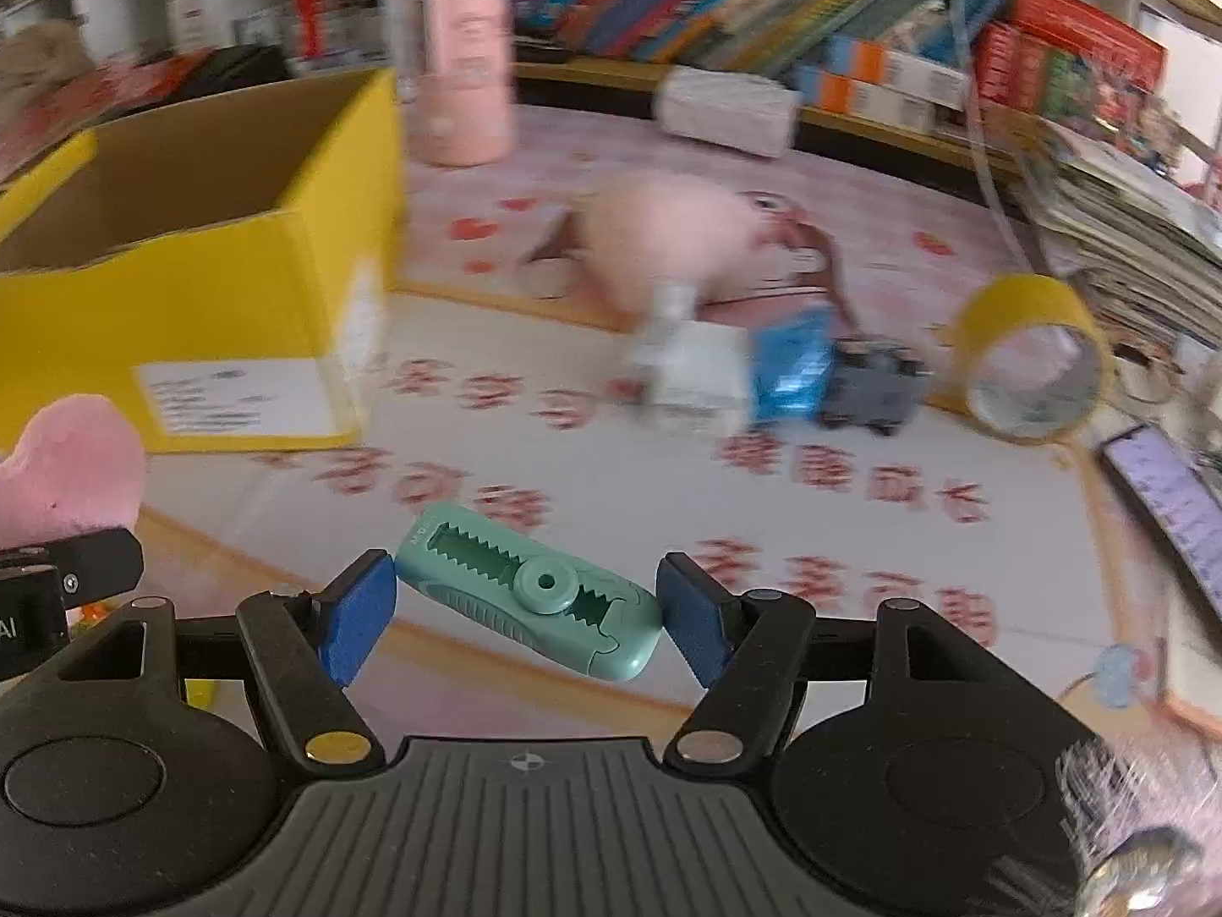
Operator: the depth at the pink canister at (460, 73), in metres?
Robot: 0.435 metres from the camera.
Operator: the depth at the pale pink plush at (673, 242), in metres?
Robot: 0.293 metres from the camera.
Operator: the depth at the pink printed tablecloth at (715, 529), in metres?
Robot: 0.237 metres from the camera.
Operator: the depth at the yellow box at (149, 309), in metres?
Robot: 0.212 metres from the camera.
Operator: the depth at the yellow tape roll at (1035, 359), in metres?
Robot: 0.307 metres from the camera.
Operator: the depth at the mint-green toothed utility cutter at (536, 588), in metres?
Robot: 0.130 metres from the camera.
